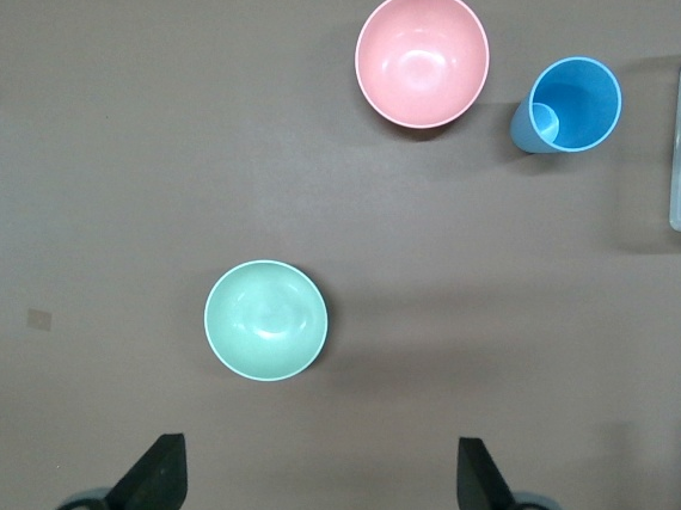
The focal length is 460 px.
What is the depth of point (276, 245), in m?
0.548
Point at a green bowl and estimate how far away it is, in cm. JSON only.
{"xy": [264, 309], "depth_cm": 55.4}
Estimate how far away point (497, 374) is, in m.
0.557
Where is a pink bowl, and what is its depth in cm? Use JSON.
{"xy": [421, 47], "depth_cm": 50.0}
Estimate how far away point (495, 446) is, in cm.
56.9
